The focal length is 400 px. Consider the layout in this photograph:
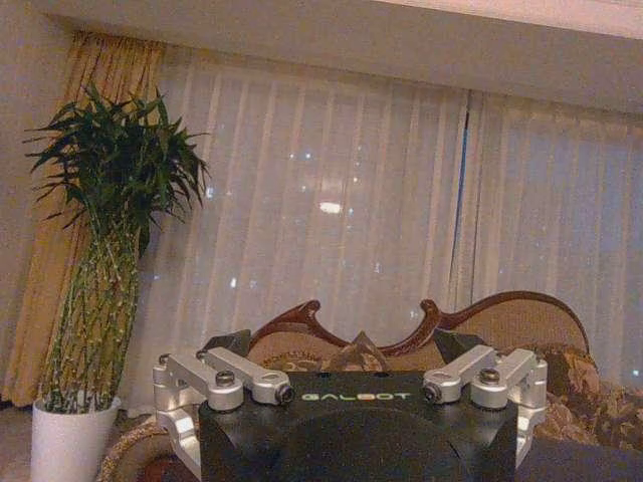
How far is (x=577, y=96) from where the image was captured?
7.883 ft

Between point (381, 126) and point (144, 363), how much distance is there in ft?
7.111

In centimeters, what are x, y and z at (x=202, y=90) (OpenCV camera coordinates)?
(-80.5, -104.0, 264.1)

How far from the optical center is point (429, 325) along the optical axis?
6.423ft

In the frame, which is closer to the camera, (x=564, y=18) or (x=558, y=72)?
(x=564, y=18)

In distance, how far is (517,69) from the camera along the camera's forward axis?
2189 millimetres

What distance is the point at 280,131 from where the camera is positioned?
263.3cm

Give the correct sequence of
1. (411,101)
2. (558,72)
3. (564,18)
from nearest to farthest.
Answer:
1. (564,18)
2. (558,72)
3. (411,101)

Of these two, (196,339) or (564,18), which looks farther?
(196,339)

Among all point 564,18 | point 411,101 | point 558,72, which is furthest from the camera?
point 411,101

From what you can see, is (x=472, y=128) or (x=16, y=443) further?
(x=472, y=128)

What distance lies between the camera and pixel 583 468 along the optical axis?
55.8 centimetres

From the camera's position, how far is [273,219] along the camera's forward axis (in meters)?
2.585

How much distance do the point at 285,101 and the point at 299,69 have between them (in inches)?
9.64

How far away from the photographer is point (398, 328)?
2563 mm

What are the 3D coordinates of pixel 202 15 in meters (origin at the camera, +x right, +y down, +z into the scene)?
(-0.640, -1.229, 2.093)

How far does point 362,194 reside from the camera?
8.560ft

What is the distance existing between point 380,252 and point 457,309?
625 mm

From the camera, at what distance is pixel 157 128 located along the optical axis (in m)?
1.738

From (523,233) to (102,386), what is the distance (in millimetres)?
2602

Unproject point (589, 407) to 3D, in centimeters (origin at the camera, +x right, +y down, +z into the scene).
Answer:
(109.5, 66.3, 161.2)

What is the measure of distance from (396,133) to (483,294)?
1214 millimetres

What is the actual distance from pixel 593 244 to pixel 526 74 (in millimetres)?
1247
